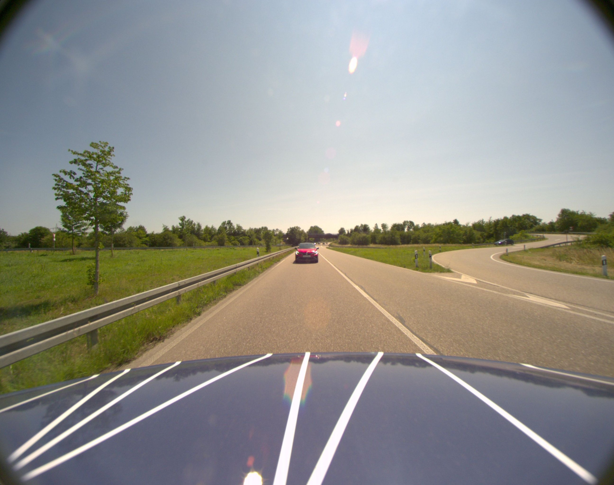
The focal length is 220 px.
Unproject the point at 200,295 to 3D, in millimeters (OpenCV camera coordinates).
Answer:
(-2923, 1387, 5873)

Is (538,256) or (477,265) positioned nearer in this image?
(477,265)

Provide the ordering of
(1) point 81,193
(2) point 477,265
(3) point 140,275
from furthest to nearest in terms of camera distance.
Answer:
(2) point 477,265, (3) point 140,275, (1) point 81,193

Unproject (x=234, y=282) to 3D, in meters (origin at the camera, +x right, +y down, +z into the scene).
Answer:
(-2.74, 1.41, 8.03)

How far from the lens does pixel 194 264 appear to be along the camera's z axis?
15.6m

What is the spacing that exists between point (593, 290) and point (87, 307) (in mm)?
15817

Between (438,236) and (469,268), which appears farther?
(438,236)

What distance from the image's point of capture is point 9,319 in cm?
521

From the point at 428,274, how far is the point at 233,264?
14.0 meters

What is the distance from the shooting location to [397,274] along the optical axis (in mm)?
10866

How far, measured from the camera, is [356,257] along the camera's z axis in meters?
24.0

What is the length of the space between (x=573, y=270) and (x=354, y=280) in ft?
52.8

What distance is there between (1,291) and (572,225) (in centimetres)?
11972

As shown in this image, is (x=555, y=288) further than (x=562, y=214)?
No

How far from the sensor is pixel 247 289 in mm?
8028

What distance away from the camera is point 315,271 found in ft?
41.1

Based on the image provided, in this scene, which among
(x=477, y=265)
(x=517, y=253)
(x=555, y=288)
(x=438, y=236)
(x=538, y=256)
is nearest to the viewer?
(x=555, y=288)

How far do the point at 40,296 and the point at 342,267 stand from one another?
1319 centimetres

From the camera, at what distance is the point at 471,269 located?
41.4 ft

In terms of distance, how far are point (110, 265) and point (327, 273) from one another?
14525 mm

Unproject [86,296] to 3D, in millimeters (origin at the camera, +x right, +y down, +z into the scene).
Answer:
(-6508, 1501, 6337)

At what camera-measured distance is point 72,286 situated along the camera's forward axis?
8.53m

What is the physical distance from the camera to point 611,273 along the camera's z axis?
12581 mm
